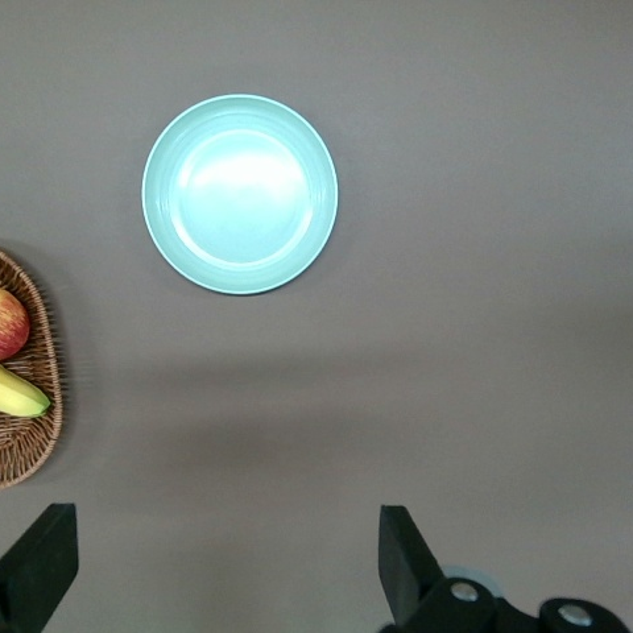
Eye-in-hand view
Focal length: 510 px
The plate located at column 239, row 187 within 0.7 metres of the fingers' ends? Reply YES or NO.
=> YES
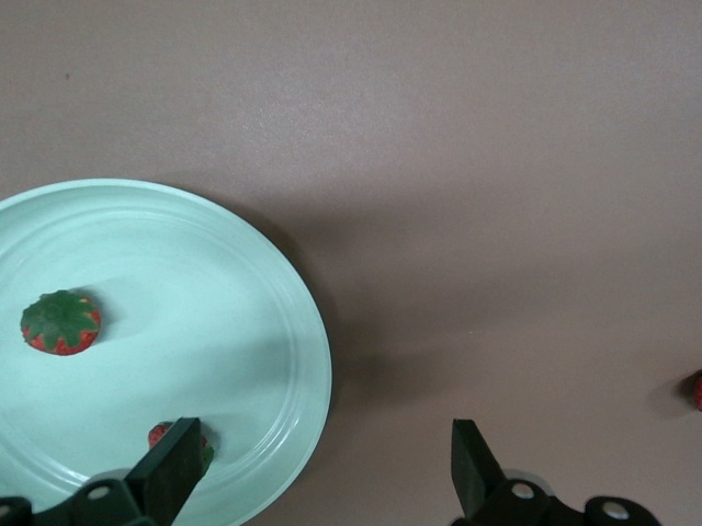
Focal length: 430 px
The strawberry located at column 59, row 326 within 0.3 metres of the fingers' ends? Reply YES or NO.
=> YES
